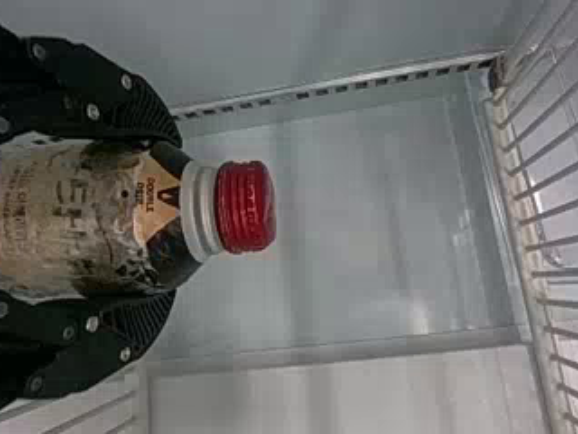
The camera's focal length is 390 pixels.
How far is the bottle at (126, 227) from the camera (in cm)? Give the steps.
Real size: about 5.4 cm
Opposite edges: (126, 143), (126, 293)
Size in pixels = 293 - 143 = 150 px
Depth = focal length * real size / size in pixels = 390 * 5.4 / 150 = 14.0 cm
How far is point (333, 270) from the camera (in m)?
0.30
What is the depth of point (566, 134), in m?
0.19
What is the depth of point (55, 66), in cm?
11.1
